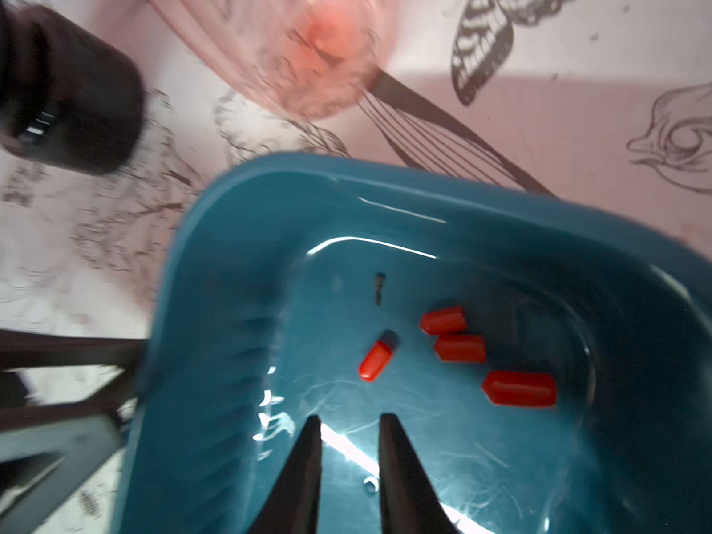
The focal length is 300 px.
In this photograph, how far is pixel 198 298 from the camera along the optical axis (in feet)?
0.39

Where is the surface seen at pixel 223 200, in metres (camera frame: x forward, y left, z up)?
(0.098, 0.044, 0.021)

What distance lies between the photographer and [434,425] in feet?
0.43

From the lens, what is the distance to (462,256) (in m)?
0.13

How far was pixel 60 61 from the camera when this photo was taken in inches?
6.73

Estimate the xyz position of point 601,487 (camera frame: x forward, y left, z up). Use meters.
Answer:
(0.105, -0.083, -0.070)

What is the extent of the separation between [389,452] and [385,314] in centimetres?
6.6

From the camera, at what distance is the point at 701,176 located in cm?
10.3

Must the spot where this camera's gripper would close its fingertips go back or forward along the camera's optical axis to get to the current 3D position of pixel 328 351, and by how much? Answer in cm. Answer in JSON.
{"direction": "forward", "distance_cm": 5.5}

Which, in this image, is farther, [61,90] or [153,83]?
[153,83]

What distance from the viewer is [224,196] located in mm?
98

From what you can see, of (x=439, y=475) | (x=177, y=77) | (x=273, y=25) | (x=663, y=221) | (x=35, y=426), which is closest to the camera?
(x=35, y=426)

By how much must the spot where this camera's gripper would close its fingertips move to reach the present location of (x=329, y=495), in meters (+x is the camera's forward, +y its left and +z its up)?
(0.054, 0.012, -0.056)

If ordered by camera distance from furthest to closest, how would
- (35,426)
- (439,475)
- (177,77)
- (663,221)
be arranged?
(177,77) → (439,475) → (663,221) → (35,426)

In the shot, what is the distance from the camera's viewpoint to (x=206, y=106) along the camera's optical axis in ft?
0.62

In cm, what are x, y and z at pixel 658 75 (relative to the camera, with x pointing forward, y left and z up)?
(10.7, -10.7, 6.3)

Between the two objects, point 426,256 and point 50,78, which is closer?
point 426,256

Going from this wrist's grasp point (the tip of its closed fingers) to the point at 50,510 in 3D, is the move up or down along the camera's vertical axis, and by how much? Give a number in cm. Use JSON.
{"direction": "down", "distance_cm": 2.1}

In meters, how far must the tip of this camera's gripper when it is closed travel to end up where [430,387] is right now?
0.05

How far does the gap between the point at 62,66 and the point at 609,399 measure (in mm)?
309

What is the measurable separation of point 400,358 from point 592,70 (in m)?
0.13

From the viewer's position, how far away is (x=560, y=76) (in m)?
0.12

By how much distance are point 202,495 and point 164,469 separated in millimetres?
35

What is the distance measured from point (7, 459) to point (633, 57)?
9.18 inches

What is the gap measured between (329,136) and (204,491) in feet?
0.58

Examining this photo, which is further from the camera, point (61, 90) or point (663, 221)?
point (61, 90)

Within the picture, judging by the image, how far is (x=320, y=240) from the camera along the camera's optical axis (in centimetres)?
14.9
